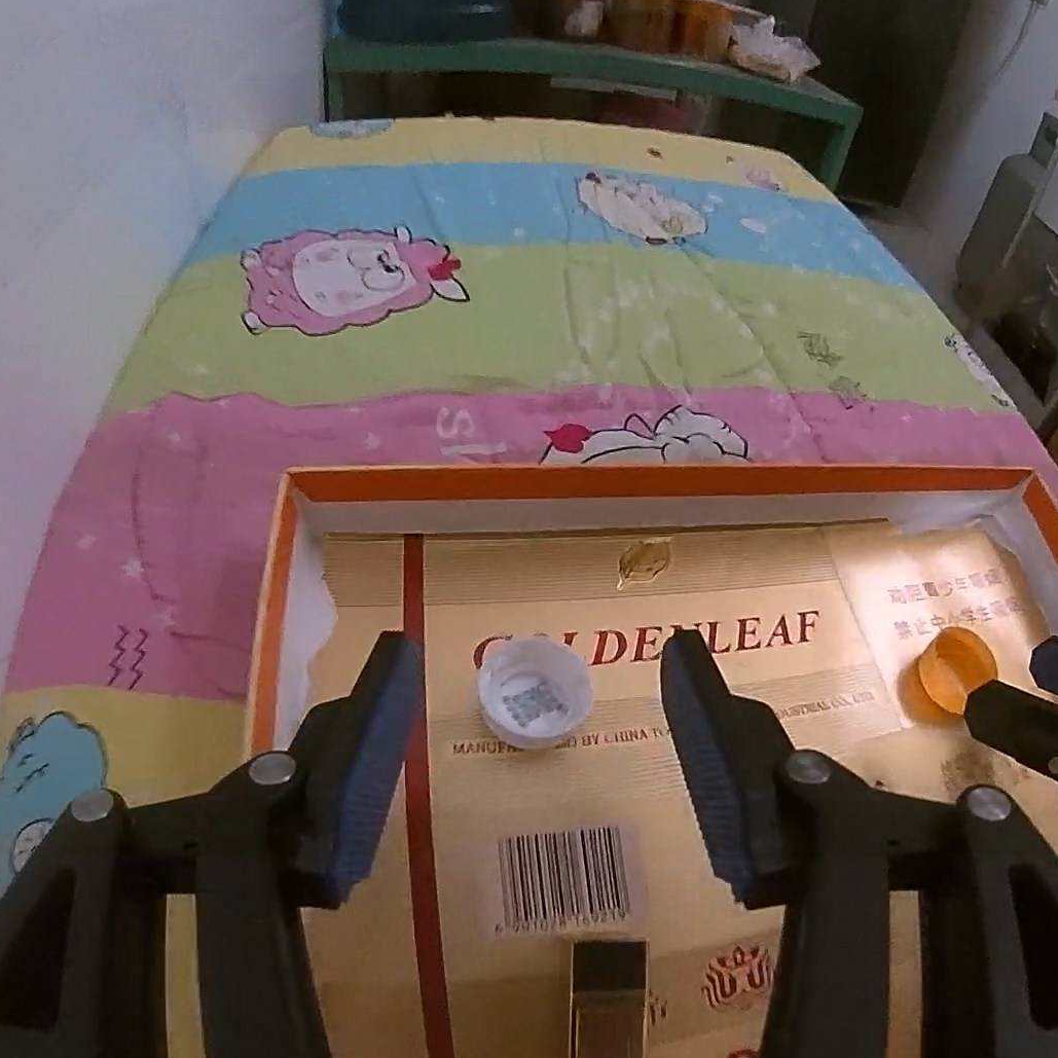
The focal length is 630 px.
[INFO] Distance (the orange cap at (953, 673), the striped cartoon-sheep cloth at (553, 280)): 26 cm
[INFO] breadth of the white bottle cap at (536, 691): 3 cm
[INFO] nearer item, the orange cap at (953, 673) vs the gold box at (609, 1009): The gold box
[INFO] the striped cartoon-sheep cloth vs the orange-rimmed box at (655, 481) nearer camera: The orange-rimmed box
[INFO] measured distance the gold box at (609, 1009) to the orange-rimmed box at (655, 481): 15 cm
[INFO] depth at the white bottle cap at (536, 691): 16 cm
